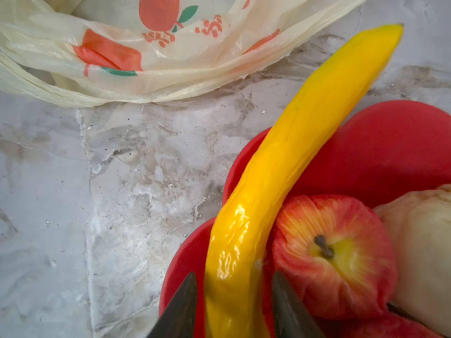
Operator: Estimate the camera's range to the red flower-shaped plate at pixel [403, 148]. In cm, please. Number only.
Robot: 13.2
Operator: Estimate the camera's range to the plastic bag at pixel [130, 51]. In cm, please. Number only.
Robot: 12.4
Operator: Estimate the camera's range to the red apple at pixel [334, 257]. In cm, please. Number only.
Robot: 9.2
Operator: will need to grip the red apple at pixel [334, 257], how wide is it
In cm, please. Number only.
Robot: 5.6
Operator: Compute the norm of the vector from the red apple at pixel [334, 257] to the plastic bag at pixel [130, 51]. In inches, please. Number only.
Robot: 6.4
